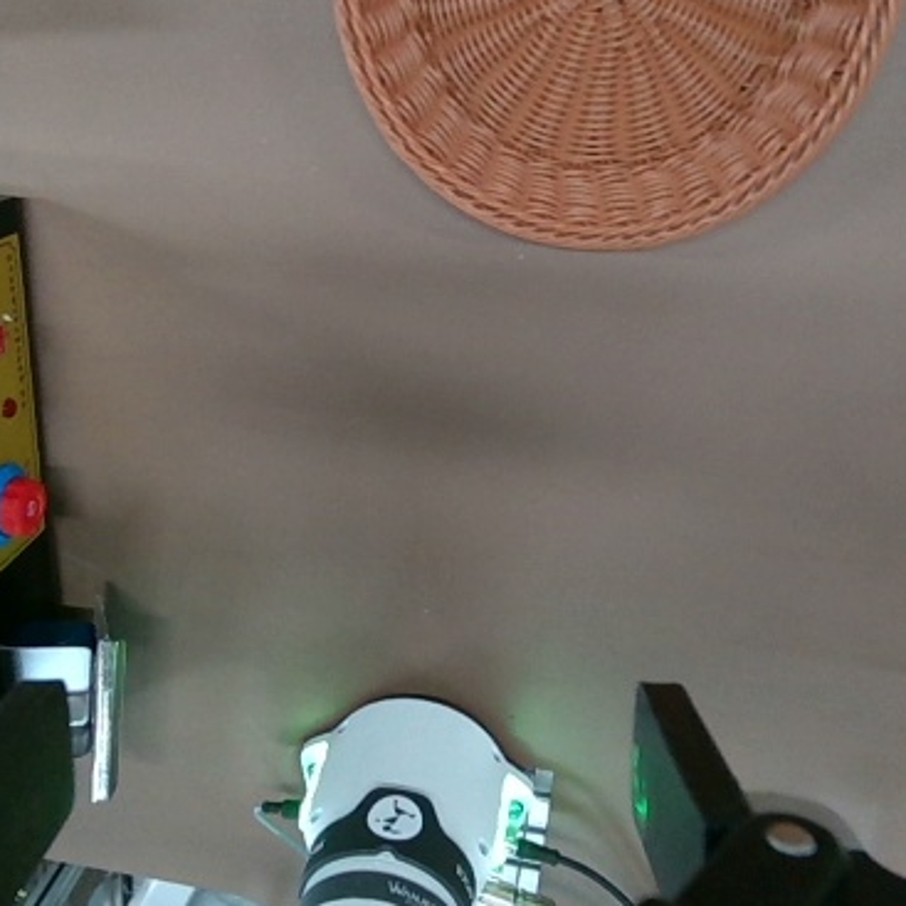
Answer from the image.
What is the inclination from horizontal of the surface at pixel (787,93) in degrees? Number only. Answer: 50
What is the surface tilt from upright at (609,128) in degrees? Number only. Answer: 86
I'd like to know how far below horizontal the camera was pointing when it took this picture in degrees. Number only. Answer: 64
